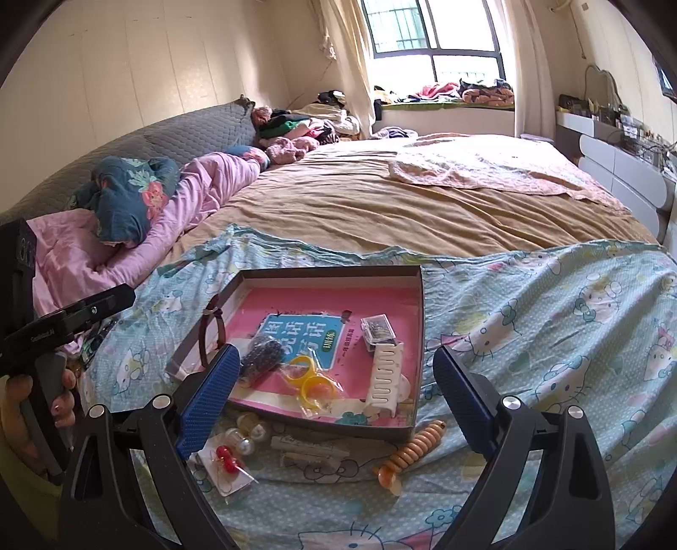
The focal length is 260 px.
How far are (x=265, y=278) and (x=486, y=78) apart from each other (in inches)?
117.19

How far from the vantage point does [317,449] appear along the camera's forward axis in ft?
0.625

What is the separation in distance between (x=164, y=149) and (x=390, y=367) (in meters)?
1.774

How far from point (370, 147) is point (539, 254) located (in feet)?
3.944

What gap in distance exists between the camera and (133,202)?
51.7 centimetres

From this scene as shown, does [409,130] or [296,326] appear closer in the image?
[296,326]

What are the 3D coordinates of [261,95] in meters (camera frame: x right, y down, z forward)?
(-0.769, -1.880, 2.110)

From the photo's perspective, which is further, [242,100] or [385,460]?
[242,100]

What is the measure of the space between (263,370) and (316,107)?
2538 mm

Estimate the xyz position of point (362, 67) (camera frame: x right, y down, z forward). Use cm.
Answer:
(26.4, -208.1, 192.0)

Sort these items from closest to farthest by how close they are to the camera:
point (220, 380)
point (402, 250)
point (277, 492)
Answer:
1. point (220, 380)
2. point (277, 492)
3. point (402, 250)

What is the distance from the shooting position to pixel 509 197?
1.700ft

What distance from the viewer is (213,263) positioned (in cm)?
58.7

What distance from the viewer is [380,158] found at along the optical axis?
1069mm

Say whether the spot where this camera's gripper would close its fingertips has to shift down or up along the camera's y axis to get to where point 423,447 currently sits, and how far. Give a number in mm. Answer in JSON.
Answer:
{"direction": "down", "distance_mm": 107}

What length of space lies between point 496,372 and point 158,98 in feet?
7.453

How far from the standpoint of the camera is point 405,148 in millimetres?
1134

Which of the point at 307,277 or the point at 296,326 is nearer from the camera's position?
the point at 296,326

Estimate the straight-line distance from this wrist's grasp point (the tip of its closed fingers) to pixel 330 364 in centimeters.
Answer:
17.0

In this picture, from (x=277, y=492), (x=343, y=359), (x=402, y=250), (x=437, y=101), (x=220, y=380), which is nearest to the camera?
(x=220, y=380)

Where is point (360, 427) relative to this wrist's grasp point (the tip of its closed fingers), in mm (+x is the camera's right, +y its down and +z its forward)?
(19, 84, 56)

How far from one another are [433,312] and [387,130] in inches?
96.13

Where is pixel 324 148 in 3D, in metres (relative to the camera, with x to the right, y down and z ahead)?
(-0.078, -0.895, 1.629)

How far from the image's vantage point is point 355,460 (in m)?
0.192

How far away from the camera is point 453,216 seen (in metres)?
0.506

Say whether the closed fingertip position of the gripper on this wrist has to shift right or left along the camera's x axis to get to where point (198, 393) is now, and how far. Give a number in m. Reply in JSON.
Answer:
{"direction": "left", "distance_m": 0.050}

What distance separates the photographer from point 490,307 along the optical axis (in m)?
0.288
